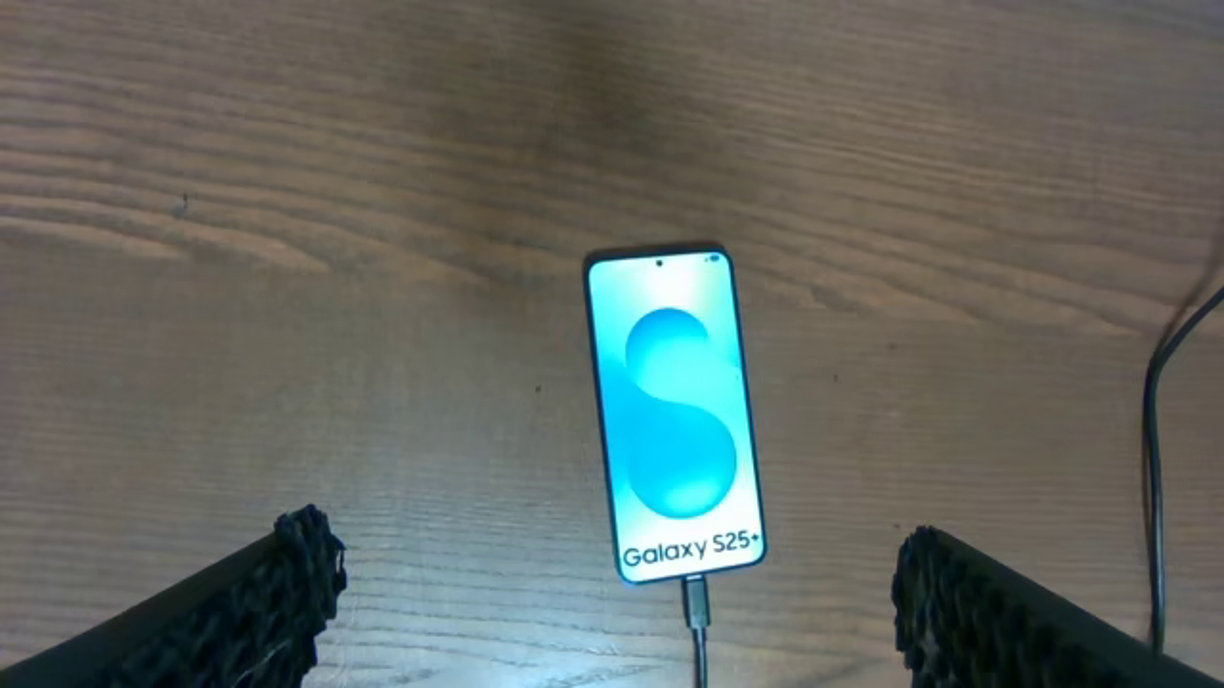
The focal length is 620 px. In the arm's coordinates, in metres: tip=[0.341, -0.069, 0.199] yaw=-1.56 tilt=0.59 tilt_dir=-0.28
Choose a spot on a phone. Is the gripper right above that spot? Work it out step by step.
Phone: at (685, 509)
Spot straight below the gripper: (532, 461)
Gap right in the picture ~ 0.074 m
Gap up in the picture ~ -0.023 m
Picture right, in the arm's axes = (cos(yaw), sin(yaw)) = (cos(-1.56), sin(-1.56)) = (0.011, -1.000)
Picture up, in the arm's axes = (-sin(yaw), cos(yaw)) = (1.000, 0.011)
Move = gap right * picture right + gap up * picture up = 0.074 * (0.011, -1.000) + (-0.023) * (1.000, 0.011) = (-0.022, -0.074) m
New position = tip + move = (0.341, -0.069) + (-0.022, -0.074) = (0.319, -0.143) m
Length of the move = sqrt((-0.022)**2 + (-0.074)**2) = 0.077 m
Lined up (within 0.02 m)? 0.077 >= 0.02, so no
